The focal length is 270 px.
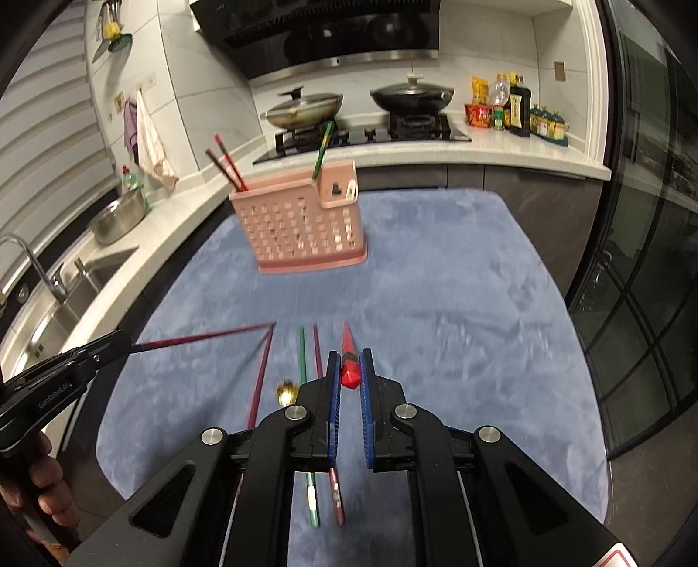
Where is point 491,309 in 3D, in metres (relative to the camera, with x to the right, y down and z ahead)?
(0.181, 0.020, 0.315)

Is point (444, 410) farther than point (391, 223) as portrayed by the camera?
No

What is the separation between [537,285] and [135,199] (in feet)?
3.631

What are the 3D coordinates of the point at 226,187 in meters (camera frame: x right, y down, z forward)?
(-0.395, -0.337, 0.750)

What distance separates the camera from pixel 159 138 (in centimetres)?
67.8

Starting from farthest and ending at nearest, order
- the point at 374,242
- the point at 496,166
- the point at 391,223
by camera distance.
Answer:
1. the point at 496,166
2. the point at 391,223
3. the point at 374,242

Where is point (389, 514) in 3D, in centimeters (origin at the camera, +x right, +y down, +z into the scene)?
(3.4, 19.3, 17.5)

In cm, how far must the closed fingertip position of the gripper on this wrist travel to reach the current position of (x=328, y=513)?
17.1

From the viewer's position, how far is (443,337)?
301 mm

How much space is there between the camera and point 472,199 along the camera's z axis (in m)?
0.525

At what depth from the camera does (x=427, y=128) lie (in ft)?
2.711

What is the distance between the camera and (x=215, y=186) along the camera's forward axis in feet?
2.502

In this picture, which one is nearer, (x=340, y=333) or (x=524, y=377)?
(x=524, y=377)

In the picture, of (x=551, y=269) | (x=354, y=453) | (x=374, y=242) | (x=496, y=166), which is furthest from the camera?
(x=551, y=269)

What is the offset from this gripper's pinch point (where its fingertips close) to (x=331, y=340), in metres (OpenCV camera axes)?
(-0.024, 0.021, 0.197)

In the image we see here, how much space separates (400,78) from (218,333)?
1.267 meters

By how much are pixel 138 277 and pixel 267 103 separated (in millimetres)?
1126

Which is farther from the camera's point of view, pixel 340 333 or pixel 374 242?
pixel 374 242

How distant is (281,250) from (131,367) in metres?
0.339

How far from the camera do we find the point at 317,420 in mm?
73

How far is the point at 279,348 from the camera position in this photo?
0.330 metres

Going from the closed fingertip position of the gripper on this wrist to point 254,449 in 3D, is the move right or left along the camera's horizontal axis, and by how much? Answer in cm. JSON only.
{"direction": "left", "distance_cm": 2.5}

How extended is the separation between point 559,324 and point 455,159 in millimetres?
584

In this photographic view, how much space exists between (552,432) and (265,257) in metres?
0.463

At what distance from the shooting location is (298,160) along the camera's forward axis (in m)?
0.762

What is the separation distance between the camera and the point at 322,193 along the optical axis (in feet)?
1.317

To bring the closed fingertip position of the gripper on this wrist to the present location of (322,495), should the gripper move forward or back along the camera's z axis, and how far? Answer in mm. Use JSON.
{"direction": "forward", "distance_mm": 68}
